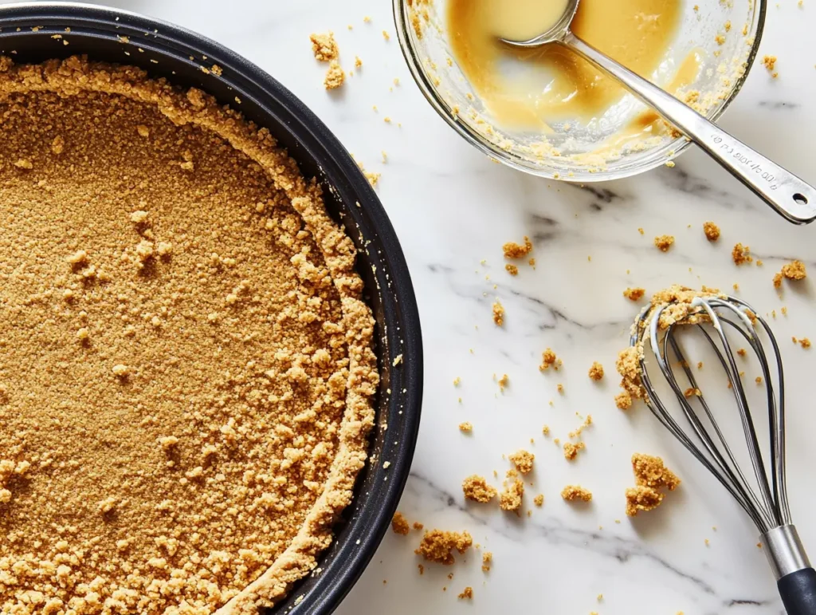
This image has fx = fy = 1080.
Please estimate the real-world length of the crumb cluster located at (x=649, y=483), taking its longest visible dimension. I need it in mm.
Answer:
22 mm
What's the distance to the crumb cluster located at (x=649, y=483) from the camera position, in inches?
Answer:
14.8 in
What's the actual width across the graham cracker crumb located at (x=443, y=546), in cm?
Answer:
1.3 cm
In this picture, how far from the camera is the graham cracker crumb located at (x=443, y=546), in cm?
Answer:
37.0 cm
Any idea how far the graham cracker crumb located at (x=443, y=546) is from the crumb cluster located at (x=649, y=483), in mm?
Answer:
75 mm
